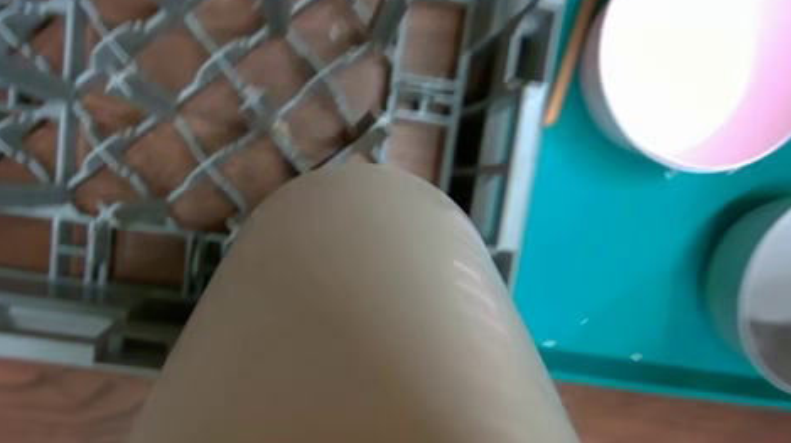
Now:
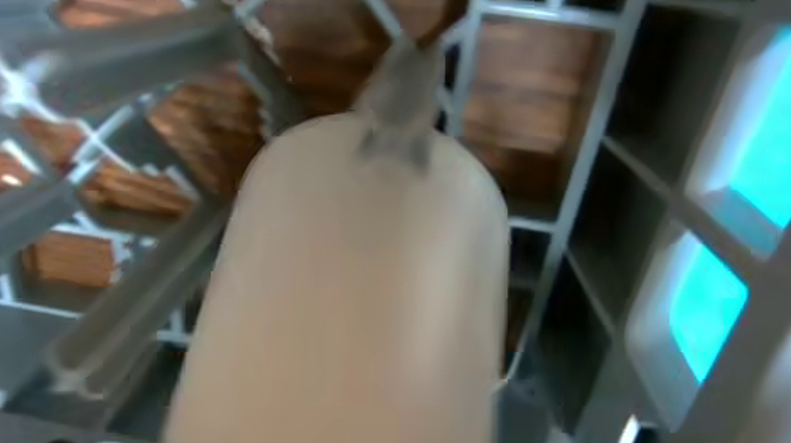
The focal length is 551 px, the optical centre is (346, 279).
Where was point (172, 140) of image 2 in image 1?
[228, 182]
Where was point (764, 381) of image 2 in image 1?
[509, 192]
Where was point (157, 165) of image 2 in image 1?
[230, 184]
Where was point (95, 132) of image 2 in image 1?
[207, 159]
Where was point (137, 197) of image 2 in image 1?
[198, 216]
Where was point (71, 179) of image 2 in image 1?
[165, 199]
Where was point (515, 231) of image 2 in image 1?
hidden
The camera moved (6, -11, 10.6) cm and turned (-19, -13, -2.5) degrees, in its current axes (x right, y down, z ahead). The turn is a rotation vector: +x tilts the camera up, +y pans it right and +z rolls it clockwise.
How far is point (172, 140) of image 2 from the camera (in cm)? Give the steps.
In image 1: (228, 182)
Lens distortion: small
With the camera's turn undone = (228, 182) rotated by (19, 13, 2.5) degrees = (358, -25)
Disparity in x = 358 - 172 = 186 px
Pixels from centre = 358 - 346 = 12 px
Depth = (focal length * move right - pixels from centre * move ahead) / disparity = (551 * 6 - 12 * 10.6) / 186 = (3306 - 127.2) / 186 = 3178.8 / 186 = 17.1 cm
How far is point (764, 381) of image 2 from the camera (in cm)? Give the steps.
In image 1: (509, 192)
Lens distortion: small
With the camera's turn undone = (509, 192) rotated by (19, 13, 2.5) degrees = (700, -24)
Disparity in y = -24 - 381 = -405 px
Pixels from centre = -24 - 279 = -303 px
Depth = (focal length * move down - pixels from centre * move ahead) / disparity = (551 * (-11) - (-303) * 10.6) / (-405) = (-6061 - (-3211.8)) / (-405) = -2849.2 / (-405) = 7.0 cm
